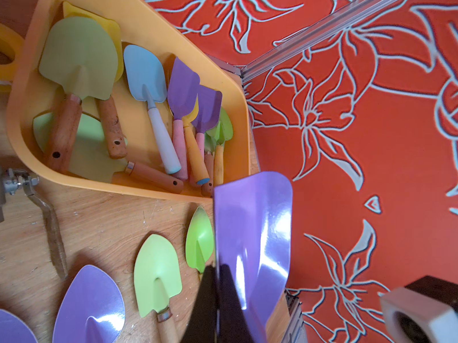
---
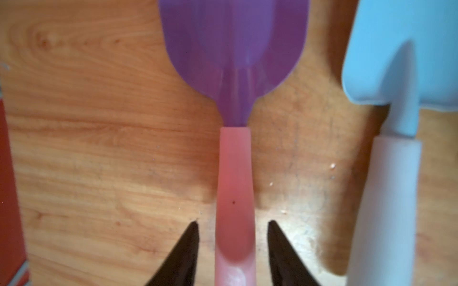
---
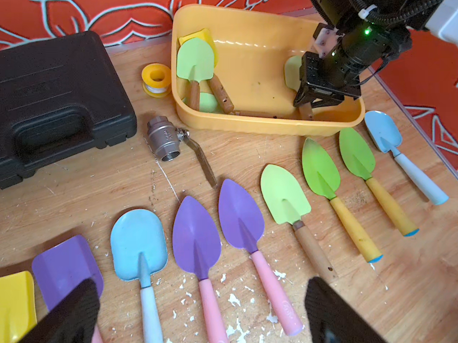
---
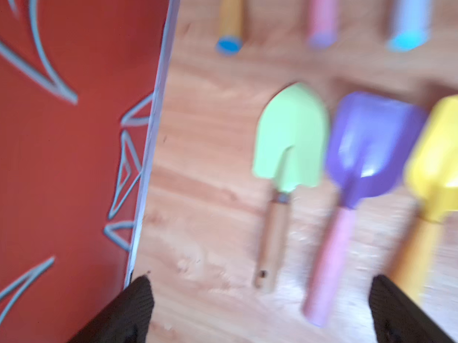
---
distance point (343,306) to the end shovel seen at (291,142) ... 16 centimeters
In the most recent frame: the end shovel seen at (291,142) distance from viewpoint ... 26 centimeters
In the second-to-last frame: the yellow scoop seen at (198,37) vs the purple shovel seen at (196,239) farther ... the yellow scoop
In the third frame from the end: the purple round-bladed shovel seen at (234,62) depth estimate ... 9 centimeters
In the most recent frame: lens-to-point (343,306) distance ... 25 centimeters
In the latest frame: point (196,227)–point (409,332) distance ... 26 centimeters
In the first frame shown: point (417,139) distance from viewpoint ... 45 centimeters
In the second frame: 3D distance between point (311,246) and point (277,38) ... 12 centimeters
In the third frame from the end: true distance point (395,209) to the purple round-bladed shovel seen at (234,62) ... 11 centimeters
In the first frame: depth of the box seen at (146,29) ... 27 centimeters
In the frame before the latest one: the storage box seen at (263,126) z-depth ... 42 centimeters
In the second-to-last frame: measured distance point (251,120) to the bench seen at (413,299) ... 37 centimeters
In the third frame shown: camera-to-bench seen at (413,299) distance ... 44 centimeters
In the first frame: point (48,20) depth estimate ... 17 centimeters
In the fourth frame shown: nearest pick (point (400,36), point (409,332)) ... point (409,332)
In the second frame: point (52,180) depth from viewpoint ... 12 centimeters
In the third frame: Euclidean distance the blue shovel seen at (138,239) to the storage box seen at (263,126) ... 26 centimeters
